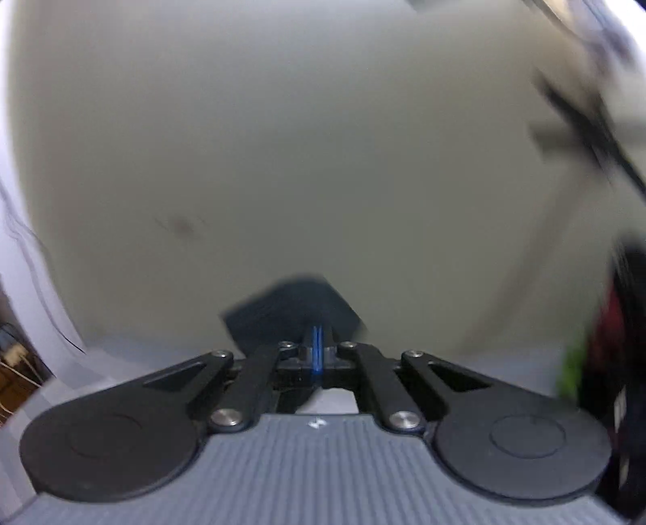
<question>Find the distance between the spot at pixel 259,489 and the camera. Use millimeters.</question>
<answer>39 mm from the camera.</answer>
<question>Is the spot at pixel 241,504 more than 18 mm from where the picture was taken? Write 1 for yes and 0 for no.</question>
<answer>1</answer>
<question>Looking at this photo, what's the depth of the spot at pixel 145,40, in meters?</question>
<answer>Roughly 0.315 m.</answer>
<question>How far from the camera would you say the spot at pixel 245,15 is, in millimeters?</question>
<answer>Maybe 291 mm.</answer>
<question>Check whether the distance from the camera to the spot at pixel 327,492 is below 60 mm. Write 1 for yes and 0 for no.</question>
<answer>1</answer>
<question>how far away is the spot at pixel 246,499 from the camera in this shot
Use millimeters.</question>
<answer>The depth is 36 mm.</answer>
